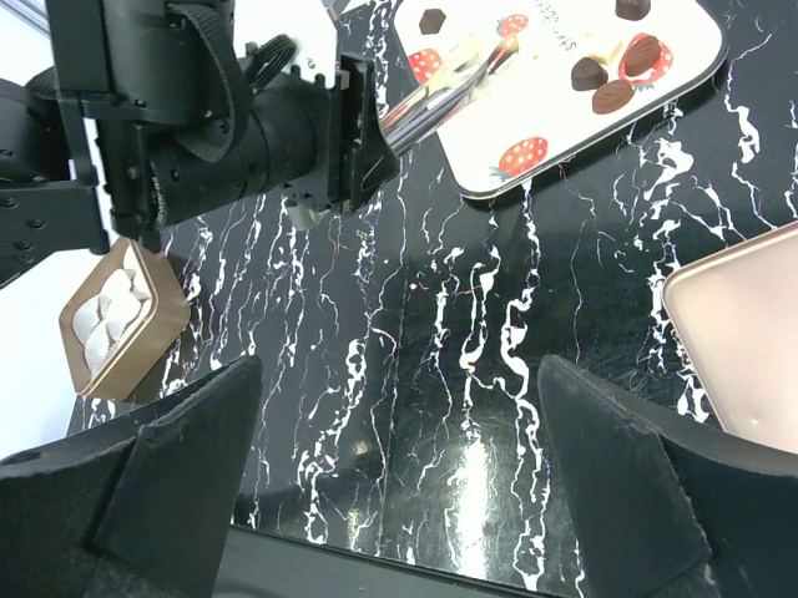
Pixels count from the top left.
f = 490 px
> How far is it from the fingertips to the tray seen at (x=539, y=121)? Report lengths in centimetres.
41.3
